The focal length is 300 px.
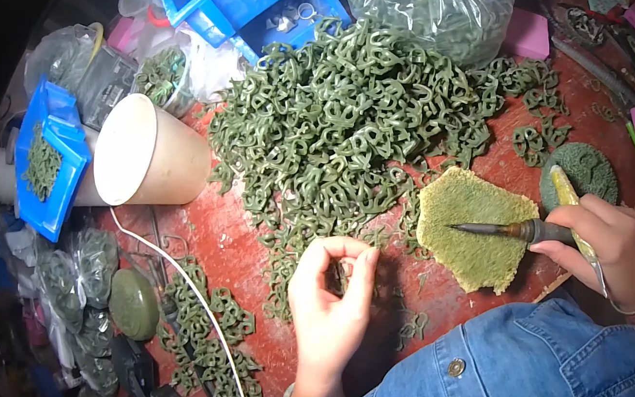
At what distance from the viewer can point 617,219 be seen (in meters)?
0.145

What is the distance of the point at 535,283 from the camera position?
25.2 centimetres

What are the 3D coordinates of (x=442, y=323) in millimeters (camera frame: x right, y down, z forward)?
(127, 134, 275)

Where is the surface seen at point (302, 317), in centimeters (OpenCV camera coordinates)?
(-1.5, 9.5, 22.8)

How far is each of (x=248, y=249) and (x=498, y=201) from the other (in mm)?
274

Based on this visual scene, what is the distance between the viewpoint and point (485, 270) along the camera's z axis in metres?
0.233

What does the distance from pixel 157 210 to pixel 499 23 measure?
1.600 ft

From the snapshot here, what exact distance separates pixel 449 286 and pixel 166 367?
0.428 metres

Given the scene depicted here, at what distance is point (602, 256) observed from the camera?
15.1cm

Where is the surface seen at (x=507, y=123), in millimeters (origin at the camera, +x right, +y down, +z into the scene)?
(208, -87, 276)

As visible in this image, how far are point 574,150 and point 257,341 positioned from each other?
0.430 m

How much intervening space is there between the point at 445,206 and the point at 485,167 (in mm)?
81

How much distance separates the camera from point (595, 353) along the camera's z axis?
124mm

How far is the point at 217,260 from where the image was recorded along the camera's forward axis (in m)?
0.352

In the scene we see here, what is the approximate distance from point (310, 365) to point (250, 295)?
134mm

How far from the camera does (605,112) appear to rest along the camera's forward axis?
0.233 meters

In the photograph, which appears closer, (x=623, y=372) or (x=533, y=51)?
(x=623, y=372)

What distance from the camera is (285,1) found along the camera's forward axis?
342 millimetres

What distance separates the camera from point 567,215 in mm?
182

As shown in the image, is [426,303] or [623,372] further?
[426,303]

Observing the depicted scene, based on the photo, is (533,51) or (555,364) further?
(533,51)
